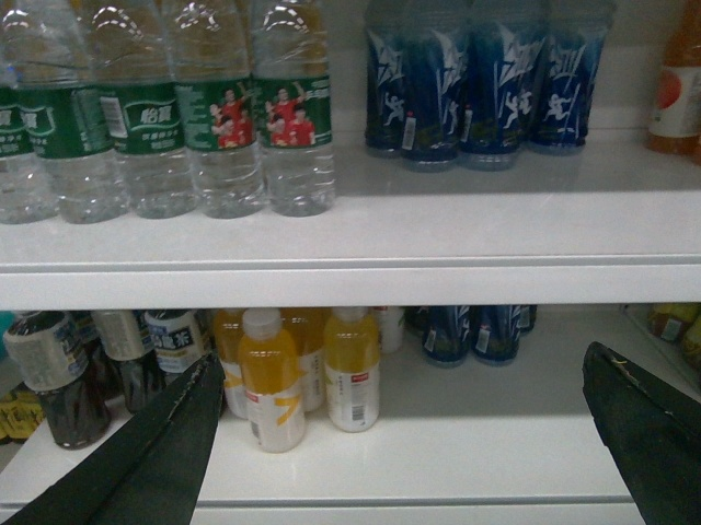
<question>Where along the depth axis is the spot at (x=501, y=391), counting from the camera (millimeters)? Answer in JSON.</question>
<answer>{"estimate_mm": 617}</answer>
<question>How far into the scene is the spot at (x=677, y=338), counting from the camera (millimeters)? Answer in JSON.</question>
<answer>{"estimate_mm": 671}</answer>
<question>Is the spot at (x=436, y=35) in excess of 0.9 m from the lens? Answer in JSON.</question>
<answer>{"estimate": false}</answer>
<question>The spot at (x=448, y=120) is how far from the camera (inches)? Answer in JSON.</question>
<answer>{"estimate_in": 19.1}</answer>
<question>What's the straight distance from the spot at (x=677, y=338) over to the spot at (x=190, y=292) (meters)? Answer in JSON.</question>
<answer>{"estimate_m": 0.707}</answer>
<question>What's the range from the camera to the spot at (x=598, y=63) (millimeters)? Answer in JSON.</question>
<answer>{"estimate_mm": 509}</answer>
